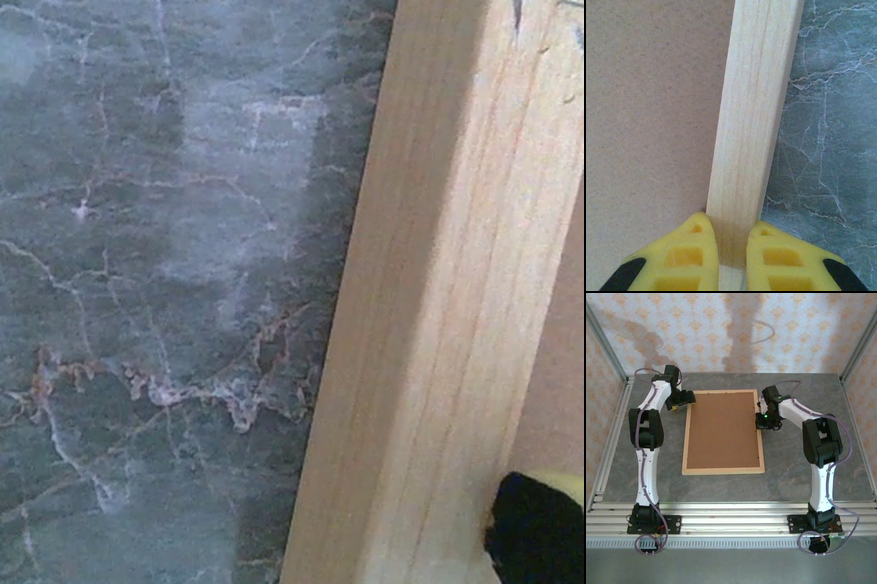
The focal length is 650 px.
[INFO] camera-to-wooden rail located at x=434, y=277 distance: 8 cm
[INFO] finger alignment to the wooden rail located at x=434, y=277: right by 3 cm; up by 4 cm
